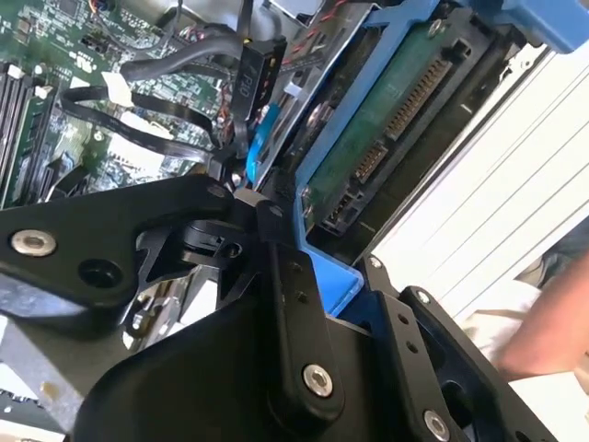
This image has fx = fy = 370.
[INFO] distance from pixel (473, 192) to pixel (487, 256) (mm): 94
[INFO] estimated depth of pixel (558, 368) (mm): 565
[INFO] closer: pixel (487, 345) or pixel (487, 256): pixel (487, 256)
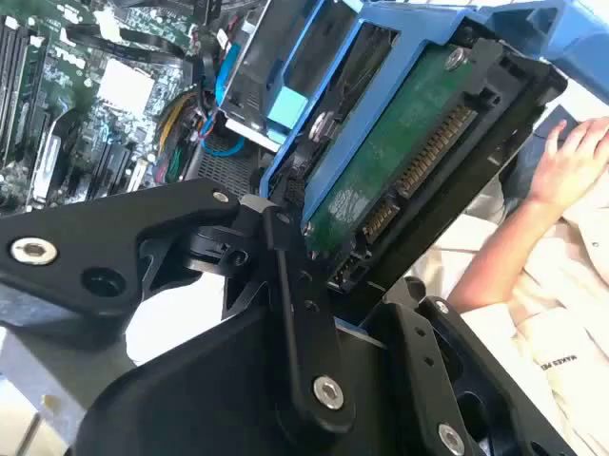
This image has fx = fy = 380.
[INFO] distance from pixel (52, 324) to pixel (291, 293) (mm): 44
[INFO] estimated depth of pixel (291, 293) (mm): 83
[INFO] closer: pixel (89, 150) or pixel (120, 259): pixel (120, 259)
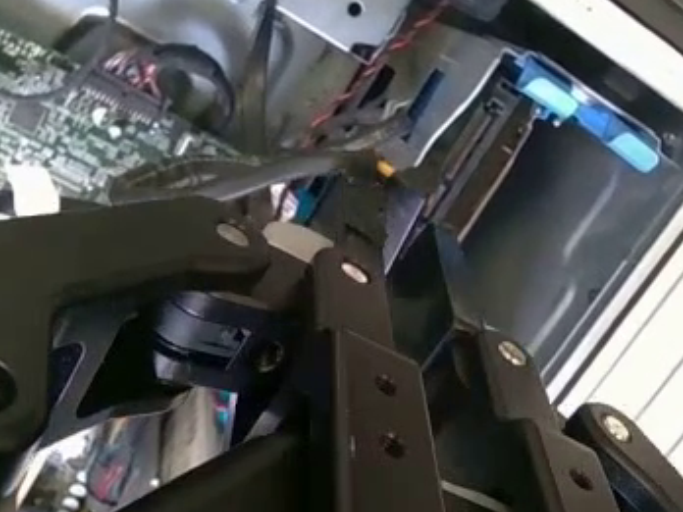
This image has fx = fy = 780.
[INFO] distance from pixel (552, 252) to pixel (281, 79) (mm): 147
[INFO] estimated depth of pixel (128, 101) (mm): 320
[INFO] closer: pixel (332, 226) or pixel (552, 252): pixel (332, 226)
